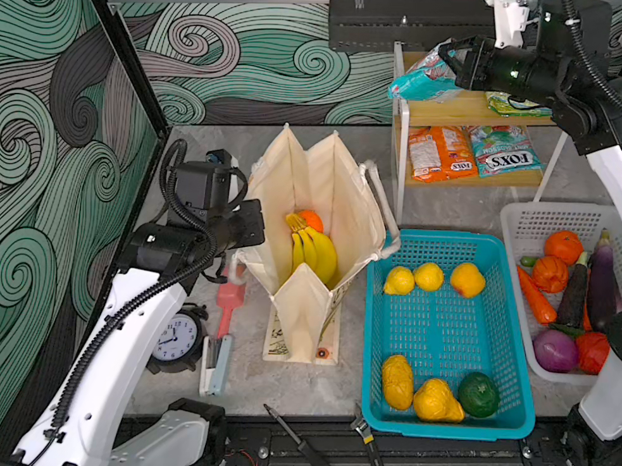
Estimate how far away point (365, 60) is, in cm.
111.3
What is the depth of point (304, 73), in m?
1.16
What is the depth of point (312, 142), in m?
0.80
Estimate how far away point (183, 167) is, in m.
0.55
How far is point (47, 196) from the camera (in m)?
0.84
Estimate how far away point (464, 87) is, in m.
0.57
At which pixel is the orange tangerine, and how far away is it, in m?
(311, 218), 0.982 m
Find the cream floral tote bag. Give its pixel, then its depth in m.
(326, 212), 1.043 m
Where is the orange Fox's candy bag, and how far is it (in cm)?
(436, 153), 93.3 cm
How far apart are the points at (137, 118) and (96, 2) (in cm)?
29.7
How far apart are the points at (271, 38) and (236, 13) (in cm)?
9.4
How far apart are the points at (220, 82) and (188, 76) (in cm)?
8.3
